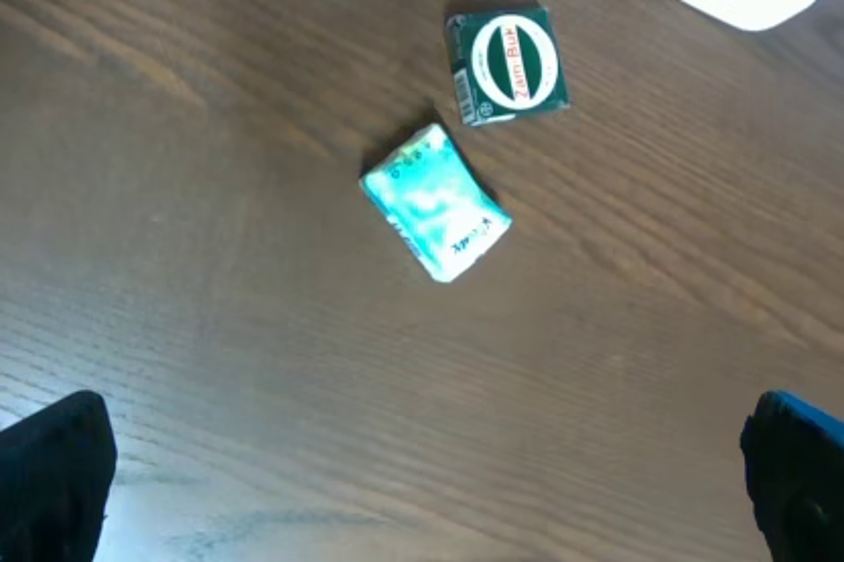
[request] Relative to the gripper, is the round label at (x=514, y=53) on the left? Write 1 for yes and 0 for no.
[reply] 0
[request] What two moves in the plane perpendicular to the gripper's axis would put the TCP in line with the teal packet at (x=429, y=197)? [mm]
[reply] 3 mm right, then 86 mm down.
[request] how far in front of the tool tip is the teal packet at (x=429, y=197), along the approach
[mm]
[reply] 253 mm.
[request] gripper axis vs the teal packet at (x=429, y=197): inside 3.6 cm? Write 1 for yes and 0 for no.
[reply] 0
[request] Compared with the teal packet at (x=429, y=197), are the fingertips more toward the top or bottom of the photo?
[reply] Bottom.
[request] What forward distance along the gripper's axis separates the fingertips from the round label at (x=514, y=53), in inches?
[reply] 12.6 in.
